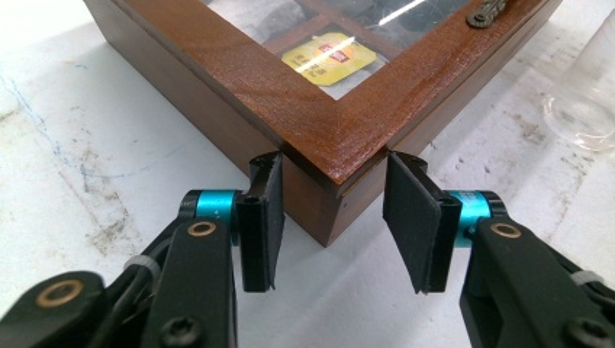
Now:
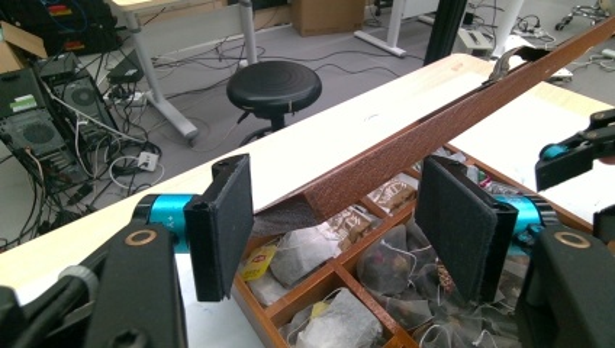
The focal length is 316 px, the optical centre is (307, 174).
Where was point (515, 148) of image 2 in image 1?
out of view
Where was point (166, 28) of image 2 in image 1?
out of view
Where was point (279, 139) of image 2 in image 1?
out of view
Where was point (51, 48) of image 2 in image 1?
out of view
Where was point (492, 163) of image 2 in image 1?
out of view
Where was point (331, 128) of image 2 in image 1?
out of view
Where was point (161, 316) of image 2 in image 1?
on the gripper
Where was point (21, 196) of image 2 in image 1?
out of view
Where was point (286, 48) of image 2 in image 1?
out of view
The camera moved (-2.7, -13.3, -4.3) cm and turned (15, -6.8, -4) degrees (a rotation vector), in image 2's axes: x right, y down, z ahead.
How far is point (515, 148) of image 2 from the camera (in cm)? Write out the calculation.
Same point in image 1: out of view, so can't triangulate
Depth ≈ 41.4 cm
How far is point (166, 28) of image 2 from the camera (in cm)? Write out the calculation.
Same point in image 1: out of view, so can't triangulate
Depth ≈ 146.5 cm
